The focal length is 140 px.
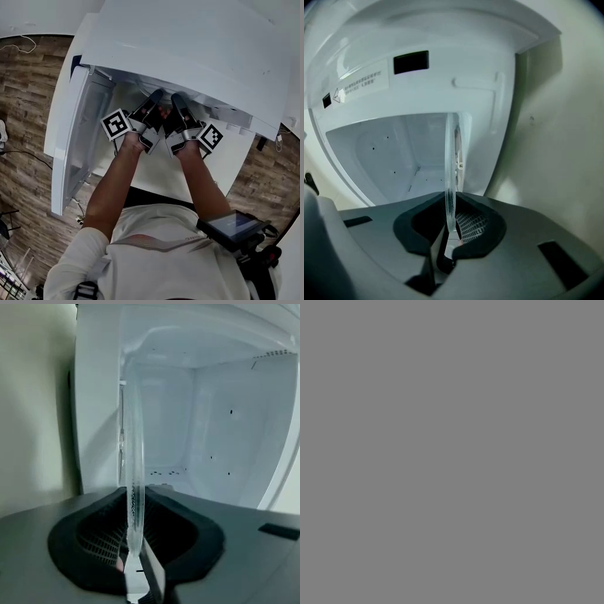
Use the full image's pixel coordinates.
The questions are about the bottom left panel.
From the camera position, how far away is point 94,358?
0.223ft

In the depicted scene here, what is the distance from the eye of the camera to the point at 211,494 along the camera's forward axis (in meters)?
0.285

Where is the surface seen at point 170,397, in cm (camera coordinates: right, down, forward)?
(5.6, -13.9, 33.0)

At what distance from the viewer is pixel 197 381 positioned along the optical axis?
11.71 inches

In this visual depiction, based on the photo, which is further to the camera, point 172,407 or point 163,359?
point 172,407

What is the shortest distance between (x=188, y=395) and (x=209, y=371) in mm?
89

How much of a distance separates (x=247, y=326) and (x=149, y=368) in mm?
248

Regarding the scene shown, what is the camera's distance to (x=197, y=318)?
0.081 meters

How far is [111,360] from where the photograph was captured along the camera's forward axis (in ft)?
0.247

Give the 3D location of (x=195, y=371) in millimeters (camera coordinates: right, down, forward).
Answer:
(116, -192, 288)

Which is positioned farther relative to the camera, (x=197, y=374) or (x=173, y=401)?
(x=173, y=401)

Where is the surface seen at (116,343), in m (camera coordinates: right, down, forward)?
(-0.021, -0.072, 0.070)

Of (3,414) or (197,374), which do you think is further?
(197,374)

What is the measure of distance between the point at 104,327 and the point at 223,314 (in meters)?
0.089

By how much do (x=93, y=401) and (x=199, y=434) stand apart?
294mm

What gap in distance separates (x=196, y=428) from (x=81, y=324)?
1.091 ft

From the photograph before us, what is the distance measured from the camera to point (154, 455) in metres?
0.399

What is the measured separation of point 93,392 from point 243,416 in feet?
0.762

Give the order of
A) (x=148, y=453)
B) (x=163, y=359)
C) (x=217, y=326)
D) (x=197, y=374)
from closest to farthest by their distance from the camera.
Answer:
(x=217, y=326), (x=163, y=359), (x=197, y=374), (x=148, y=453)

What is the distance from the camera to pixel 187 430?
377mm

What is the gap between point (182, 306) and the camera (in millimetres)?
59

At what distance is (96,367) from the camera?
7.1 centimetres

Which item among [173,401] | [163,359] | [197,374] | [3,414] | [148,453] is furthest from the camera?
[148,453]
